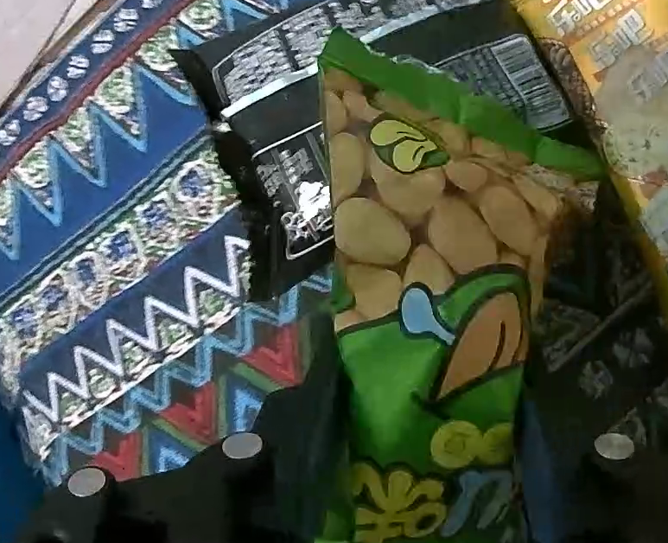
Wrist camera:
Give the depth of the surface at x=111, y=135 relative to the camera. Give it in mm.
190mm.
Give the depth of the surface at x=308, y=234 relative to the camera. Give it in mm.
142mm.
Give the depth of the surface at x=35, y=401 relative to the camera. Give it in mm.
180mm.
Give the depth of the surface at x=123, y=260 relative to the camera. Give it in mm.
183mm.
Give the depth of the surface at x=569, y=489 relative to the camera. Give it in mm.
70mm.
